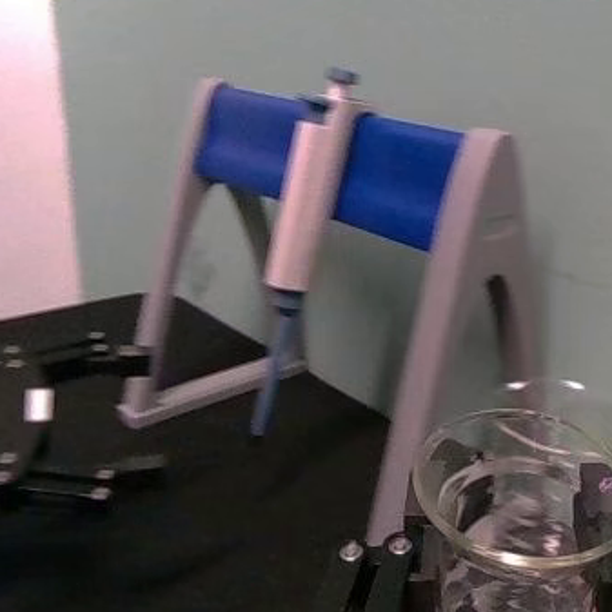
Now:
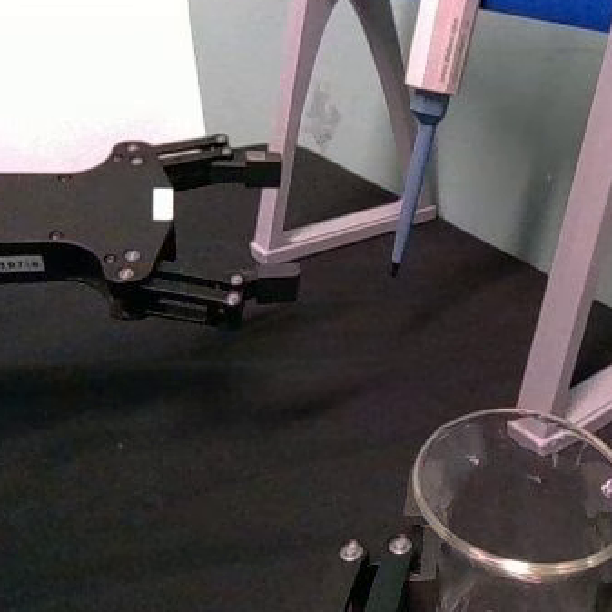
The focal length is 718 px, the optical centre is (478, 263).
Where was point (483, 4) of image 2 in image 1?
[335, 217]
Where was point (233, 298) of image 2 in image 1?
[102, 492]
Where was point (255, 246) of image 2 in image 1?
[126, 410]
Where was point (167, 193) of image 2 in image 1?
[44, 393]
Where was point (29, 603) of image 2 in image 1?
out of view
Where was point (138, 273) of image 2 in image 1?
[12, 475]
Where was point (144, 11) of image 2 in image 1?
[21, 158]
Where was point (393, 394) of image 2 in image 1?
[252, 558]
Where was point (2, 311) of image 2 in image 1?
out of view
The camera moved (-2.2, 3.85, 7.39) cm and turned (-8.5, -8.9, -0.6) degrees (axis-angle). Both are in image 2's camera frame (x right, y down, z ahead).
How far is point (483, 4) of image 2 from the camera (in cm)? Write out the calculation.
Match in image 1: (335, 217)
Lens distortion: small
With the camera's turn undone = (335, 217) rotated by (8.5, 8.9, 0.6) degrees = (448, 109)
Shift in y = 109 - 4 = 105 px
Pixels from centre = 109 - 263 = -154 px
Depth = (focal length · move down - pixels from centre · move ahead) / shift = (718 · 3.85 - (-154) · 7.39) / 105 = (2764.3 - (-1138.06)) / 105 = 3902.36 / 105 = 37.2 cm
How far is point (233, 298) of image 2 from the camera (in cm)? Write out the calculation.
Match in image 1: (102, 492)
Lens distortion: small
With the camera's turn undone = (102, 492) rotated by (8.5, 8.9, 0.6) degrees = (243, 365)
Shift in y = 365 - 298 = 67 px
Pixels from centre = 365 - 263 = 102 px
Depth = (focal length · move down - pixels from centre · move ahead) / shift = (718 · 3.85 - 102 · 7.39) / 67 = (2764.3 - 753.78) / 67 = 2010.52 / 67 = 30.0 cm
